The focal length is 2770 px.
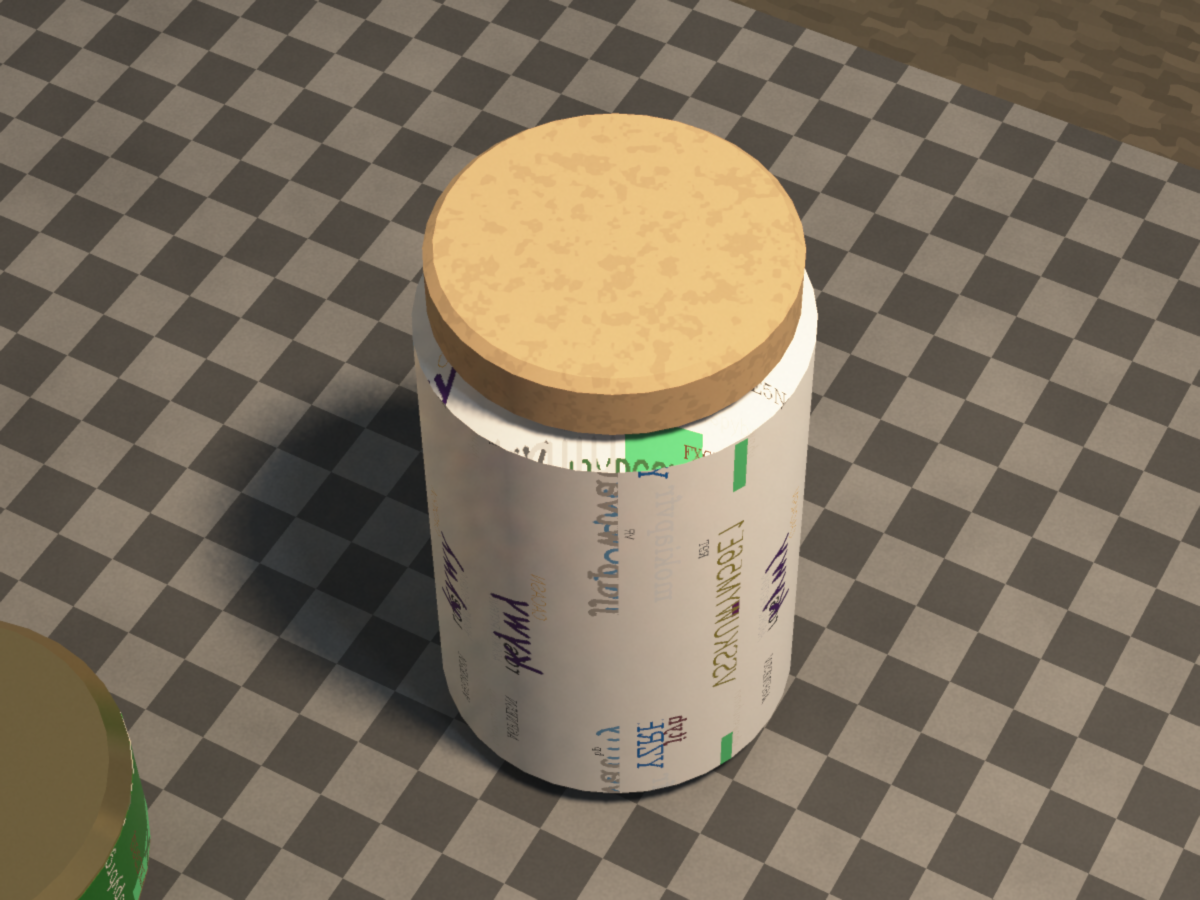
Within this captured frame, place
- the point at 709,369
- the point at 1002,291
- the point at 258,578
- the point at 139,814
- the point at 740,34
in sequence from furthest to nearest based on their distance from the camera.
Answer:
1. the point at 740,34
2. the point at 1002,291
3. the point at 258,578
4. the point at 139,814
5. the point at 709,369

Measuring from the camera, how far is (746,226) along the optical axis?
50.3 cm

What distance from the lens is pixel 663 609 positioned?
52.7 cm

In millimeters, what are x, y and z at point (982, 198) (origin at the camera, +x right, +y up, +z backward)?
(96, 63, -691)

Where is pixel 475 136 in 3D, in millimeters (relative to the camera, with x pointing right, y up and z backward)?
(-32, 80, -707)

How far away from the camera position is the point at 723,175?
0.511 meters

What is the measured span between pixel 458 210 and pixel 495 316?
0.027 metres

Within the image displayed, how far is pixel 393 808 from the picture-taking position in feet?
1.906

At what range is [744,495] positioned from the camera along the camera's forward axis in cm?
51.2

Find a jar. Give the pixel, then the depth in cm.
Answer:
(615, 446), 49.2 cm

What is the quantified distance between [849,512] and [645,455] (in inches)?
5.73

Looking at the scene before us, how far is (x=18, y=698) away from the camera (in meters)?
0.557

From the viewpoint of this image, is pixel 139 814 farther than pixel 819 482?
No

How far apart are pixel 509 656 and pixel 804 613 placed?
3.52 inches

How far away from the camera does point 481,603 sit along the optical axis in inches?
21.34

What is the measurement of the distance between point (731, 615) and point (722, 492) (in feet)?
0.136

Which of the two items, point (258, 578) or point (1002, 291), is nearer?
point (258, 578)

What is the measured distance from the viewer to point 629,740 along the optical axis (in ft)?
1.840
